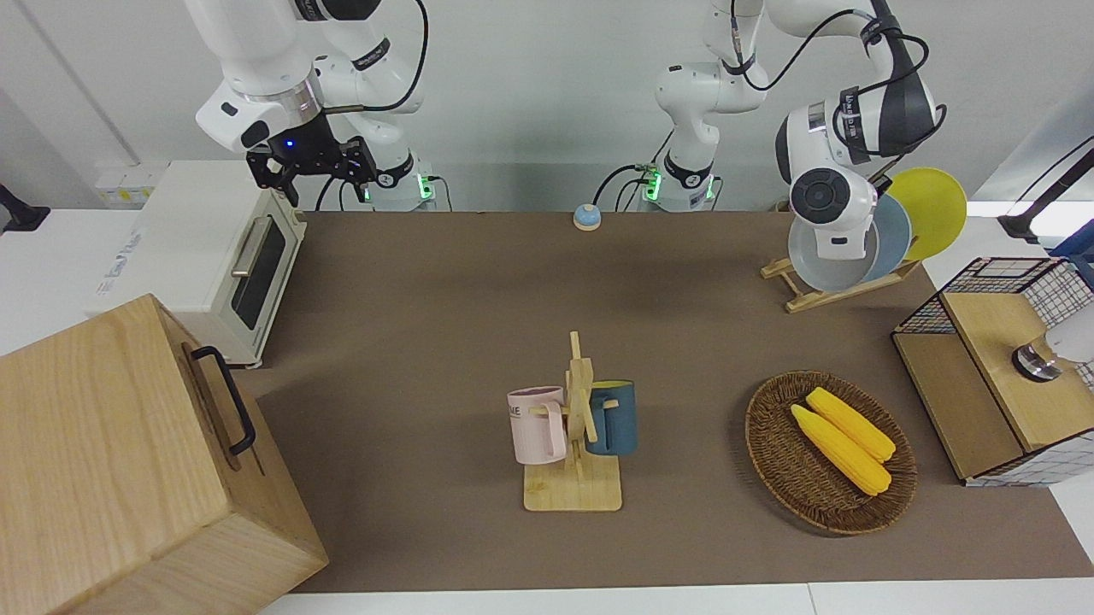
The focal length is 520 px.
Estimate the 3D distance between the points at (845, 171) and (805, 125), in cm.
8.6
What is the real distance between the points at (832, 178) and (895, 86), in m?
0.129
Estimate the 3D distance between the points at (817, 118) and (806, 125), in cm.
1.5
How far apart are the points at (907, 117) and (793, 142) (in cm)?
12.8
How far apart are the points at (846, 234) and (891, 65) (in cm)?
23.4
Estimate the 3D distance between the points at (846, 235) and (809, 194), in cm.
15.7
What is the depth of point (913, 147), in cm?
66.4
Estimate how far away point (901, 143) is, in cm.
65.5
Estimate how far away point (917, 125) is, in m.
0.640
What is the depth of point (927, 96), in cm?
63.7
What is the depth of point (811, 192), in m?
0.681
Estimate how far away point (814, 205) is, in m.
0.683
